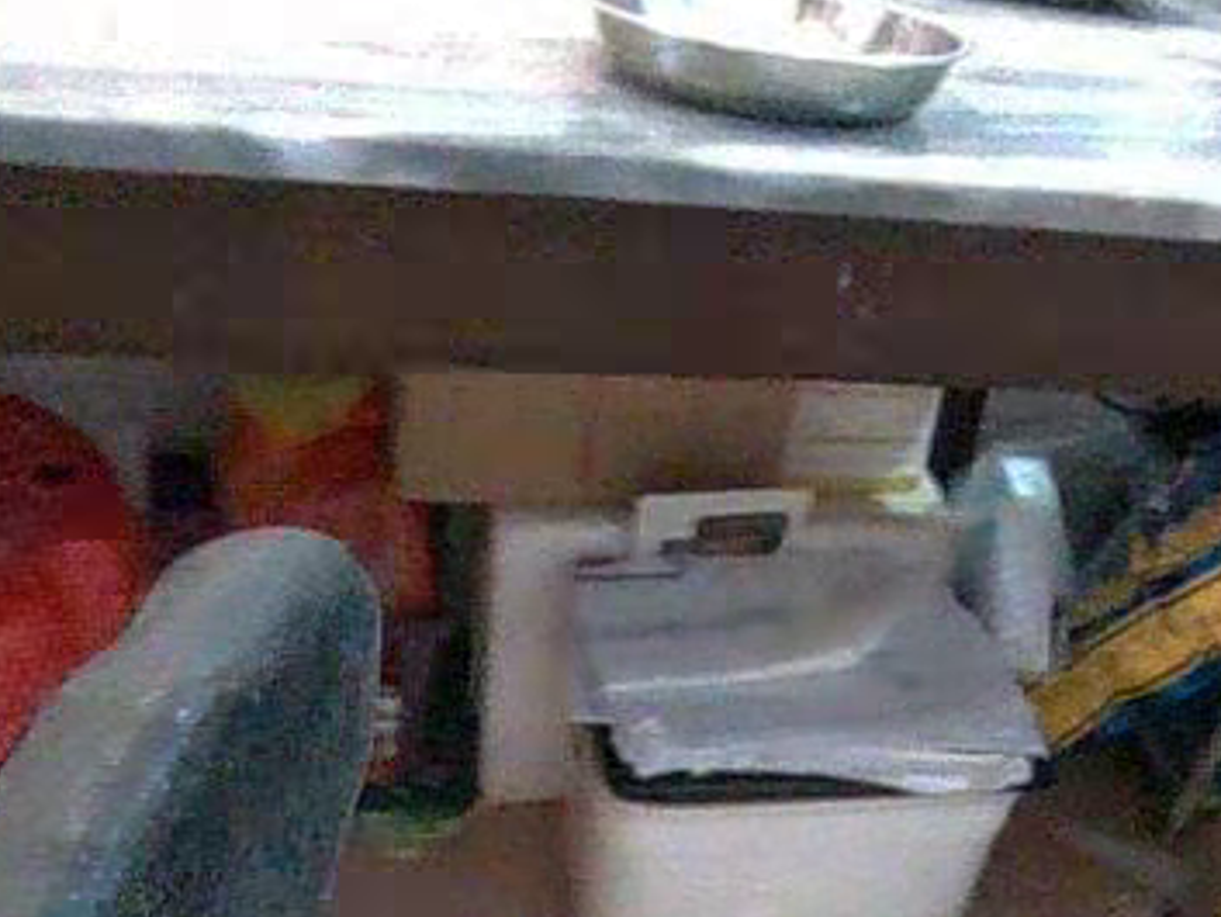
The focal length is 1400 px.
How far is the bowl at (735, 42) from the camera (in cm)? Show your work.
Physical size ≈ 12.9 cm
Edge pixels: (601, 24), (947, 73)
Size in the image = sqrt((947 - 601)^2 + (73 - 24)^2) = 349 px
Depth = focal length * physical size / size in the image = 1400 * 12.9 / 349 = 51.7 cm
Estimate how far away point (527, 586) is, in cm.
107.0
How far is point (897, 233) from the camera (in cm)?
52.7
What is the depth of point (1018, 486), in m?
1.195
